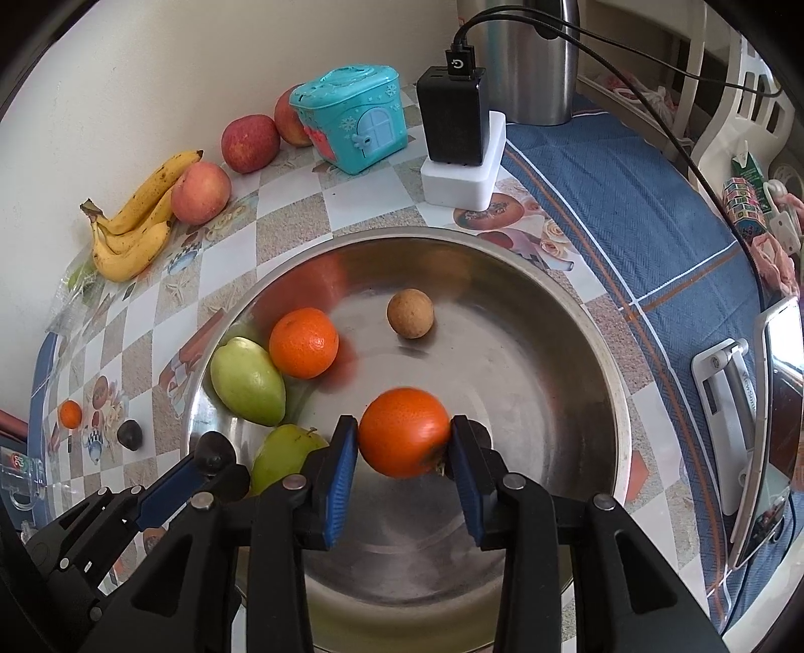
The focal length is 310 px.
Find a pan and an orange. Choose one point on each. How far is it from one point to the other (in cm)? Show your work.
Pan: at (603, 352), depth ≈ 11.8 cm
Orange: at (405, 432), depth ≈ 10.0 cm
Offset across the image ≈ 9.4 cm
Depth offset = 11.8 - 10.0 = 1.8 cm
Distance = √(offset across the image² + depth offset²) = √(9.4² + 1.8²) = 9.6 cm
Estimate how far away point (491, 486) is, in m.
0.076
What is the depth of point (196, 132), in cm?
27.7
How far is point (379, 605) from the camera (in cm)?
12.0
